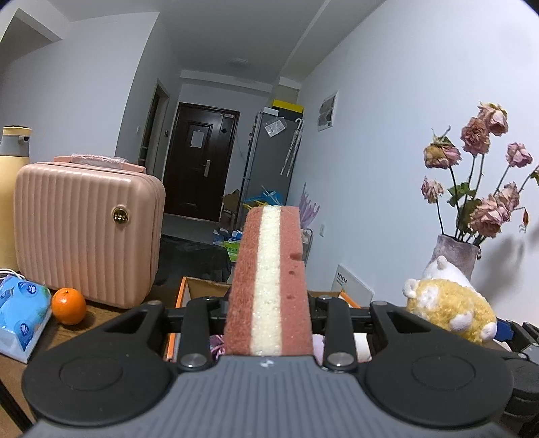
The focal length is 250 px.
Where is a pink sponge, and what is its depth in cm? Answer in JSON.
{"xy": [269, 279], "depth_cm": 10.1}
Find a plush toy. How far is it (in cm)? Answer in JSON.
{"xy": [448, 307], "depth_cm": 13.5}
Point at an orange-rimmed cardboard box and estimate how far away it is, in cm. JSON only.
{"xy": [196, 288], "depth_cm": 44.7}
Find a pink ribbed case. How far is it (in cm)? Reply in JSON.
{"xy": [84, 232], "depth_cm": 32.8}
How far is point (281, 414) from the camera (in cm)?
4.1
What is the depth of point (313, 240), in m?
2.072
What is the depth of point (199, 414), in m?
0.040
